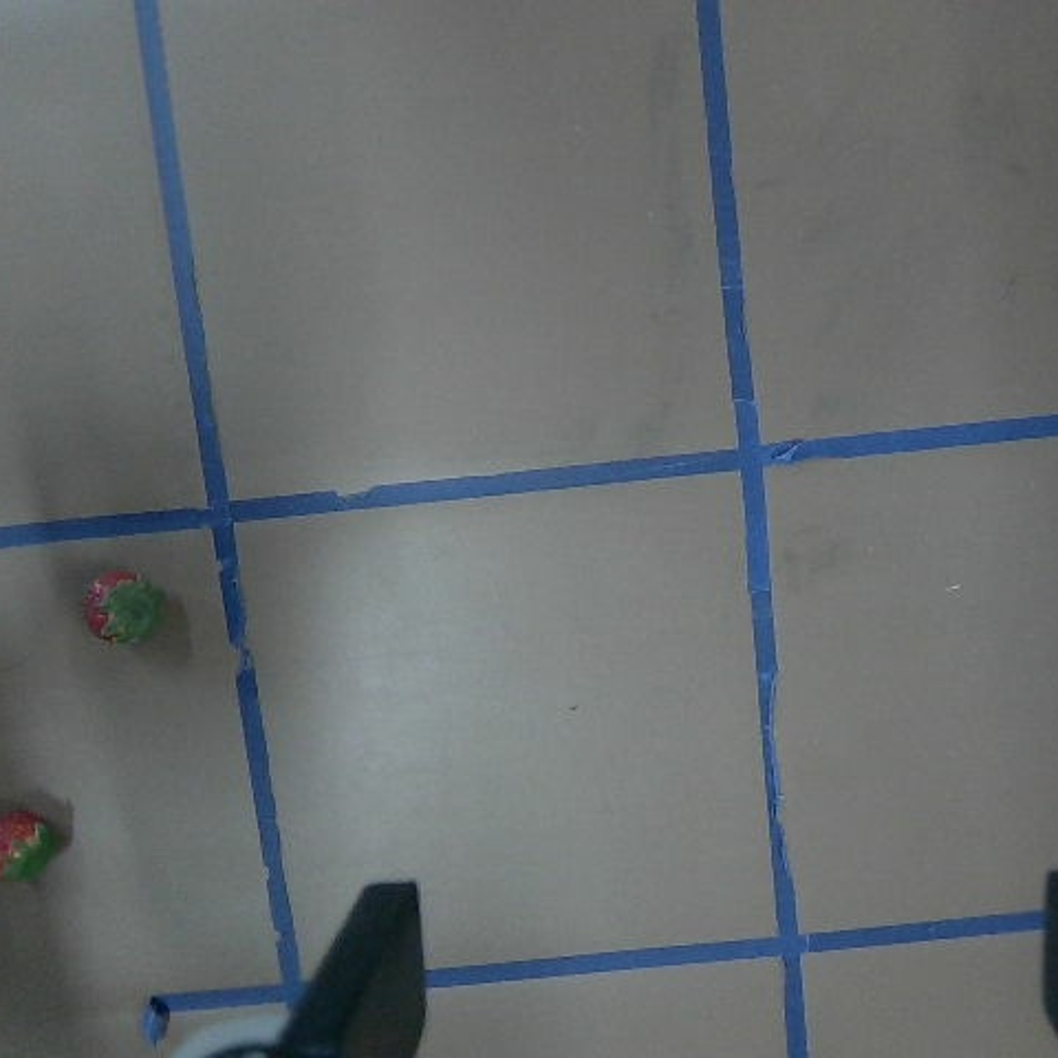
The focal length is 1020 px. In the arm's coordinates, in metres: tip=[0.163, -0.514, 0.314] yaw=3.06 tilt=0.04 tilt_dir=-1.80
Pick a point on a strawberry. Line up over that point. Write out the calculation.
Strawberry: pixel (124, 600)
Going straight down, the gripper lands at: (678, 610)
Error right in the picture ≈ -0.245 m
Error up in the picture ≈ 0.012 m
Picture right, in the arm's axes = (cos(yaw), sin(yaw)) = (cos(3.06), sin(3.06)) = (-0.997, 0.082)
Picture up, in the arm's axes = (-sin(yaw), cos(yaw)) = (-0.082, -0.997)
Move = error right · picture right + error up · picture up = -0.245 · (-0.997, 0.082) + 0.012 · (-0.082, -0.997) = (0.243, -0.032) m
New position = tip + move = (0.163, -0.514) + (0.243, -0.032) = (0.406, -0.546) m
Distance to move = √(0.243² + (-0.032)²) = 0.245 m
Lined up before the move (within 0.02 m)? 0.245 ≥ 0.02, so no
